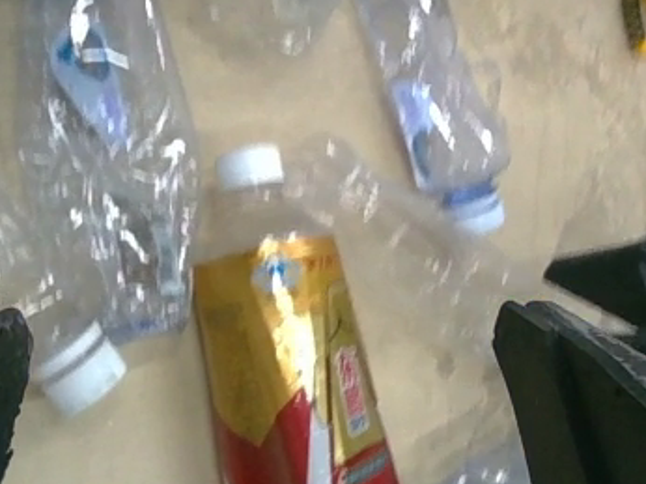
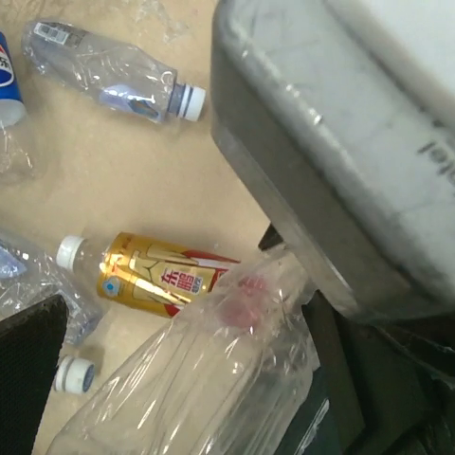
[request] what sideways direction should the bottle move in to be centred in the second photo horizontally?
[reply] right
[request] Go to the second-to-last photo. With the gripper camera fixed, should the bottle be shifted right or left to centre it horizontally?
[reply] left
